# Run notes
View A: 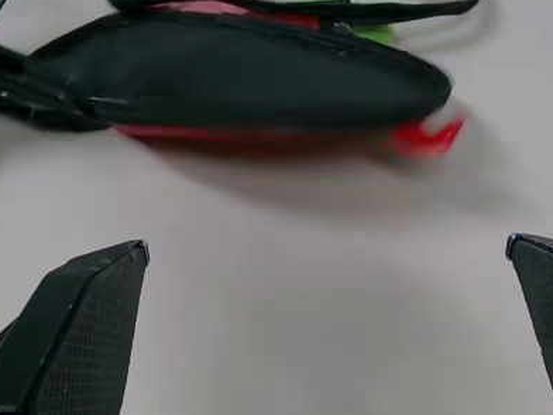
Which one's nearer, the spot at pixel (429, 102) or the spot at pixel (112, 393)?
The spot at pixel (112, 393).
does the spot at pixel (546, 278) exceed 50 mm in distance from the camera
Yes.
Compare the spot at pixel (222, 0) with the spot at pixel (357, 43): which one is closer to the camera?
The spot at pixel (357, 43).
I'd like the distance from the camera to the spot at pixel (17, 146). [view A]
Approx. 325 mm.
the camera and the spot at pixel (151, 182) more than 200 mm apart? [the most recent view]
Yes.
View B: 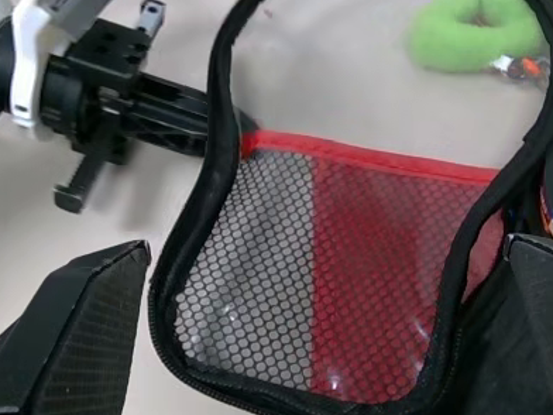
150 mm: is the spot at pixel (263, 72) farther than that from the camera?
Yes.
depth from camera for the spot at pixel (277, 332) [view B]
Approx. 224 mm.
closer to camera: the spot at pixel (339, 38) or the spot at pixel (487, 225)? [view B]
The spot at pixel (487, 225).
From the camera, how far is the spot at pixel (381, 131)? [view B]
Approx. 294 mm.
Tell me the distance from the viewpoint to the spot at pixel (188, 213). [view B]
Approx. 257 mm.
